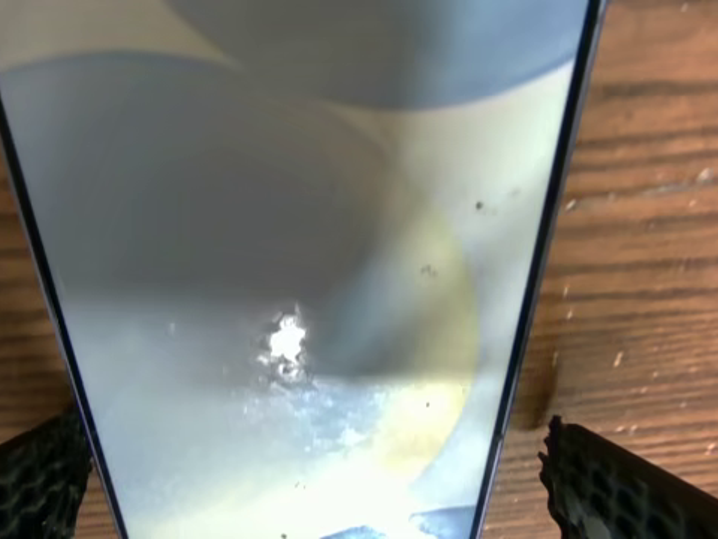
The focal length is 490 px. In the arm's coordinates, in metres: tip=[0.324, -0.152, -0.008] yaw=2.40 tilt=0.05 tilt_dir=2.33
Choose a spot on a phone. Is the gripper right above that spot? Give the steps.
Phone: at (286, 157)
Going straight down, the gripper lands at: (315, 442)
Error right in the image ≈ -0.004 m
Error up in the image ≈ 0.056 m
Image right, in the arm's axes = (cos(yaw), sin(yaw)) = (cos(2.40), sin(2.40)) = (-0.737, 0.675)
Image up, in the arm's axes = (-sin(yaw), cos(yaw)) = (-0.675, -0.737)
Move = error right × image right + error up × image up = -0.004 × (-0.737, 0.675) + 0.056 × (-0.675, -0.737) = (-0.035, -0.044) m
Goal = tip + move = (0.324, -0.152) + (-0.035, -0.044) = (0.289, -0.196) m
Distance to move = √((-0.035)² + (-0.044)²) = 0.056 m
Lined up (within 0.02 m)? 0.056 ≥ 0.02, so no
